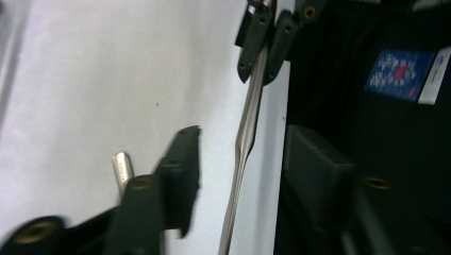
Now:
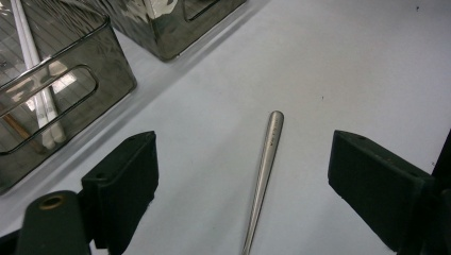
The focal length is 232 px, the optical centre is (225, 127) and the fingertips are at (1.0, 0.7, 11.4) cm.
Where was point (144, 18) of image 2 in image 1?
out of view
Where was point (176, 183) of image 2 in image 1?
out of view
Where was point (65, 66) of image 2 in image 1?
out of view
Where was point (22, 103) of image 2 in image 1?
out of view
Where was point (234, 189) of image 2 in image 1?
out of view
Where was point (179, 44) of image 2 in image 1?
out of view
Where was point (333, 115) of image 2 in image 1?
[177, 119]
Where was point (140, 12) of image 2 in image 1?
out of view
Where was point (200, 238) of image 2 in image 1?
out of view
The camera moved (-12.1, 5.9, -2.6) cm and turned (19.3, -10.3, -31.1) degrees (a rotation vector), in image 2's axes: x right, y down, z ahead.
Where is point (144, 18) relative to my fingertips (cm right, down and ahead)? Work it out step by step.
In image 1: out of view, so can't triangulate
Estimated depth ~ 20.3 cm
Right of the camera ~ -7.2 cm
Down from the camera ~ -9.7 cm
Offset = (right, down, depth) - fingertips = (-7.2, -9.7, 20.3) - (1.0, 0.7, 11.4) = (-8.2, -10.4, 8.9) cm
Between the fingers? no
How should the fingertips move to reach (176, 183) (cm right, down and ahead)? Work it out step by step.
In image 1: out of view, so can't triangulate
Estimated depth ~ 19.0 cm
Right of the camera = (x - centre x) * depth / focal length = (176 - 225) * 19.0 / 232 = -4.0 cm
Down from the camera = (y - centre y) * depth / focal length = (183 - 127) * 19.0 / 232 = 4.6 cm
Offset = (right, down, depth) - fingertips = (-4.0, 4.6, 19.0) - (1.0, 0.7, 11.4) = (-5.0, 3.9, 7.6) cm
Between the fingers? no
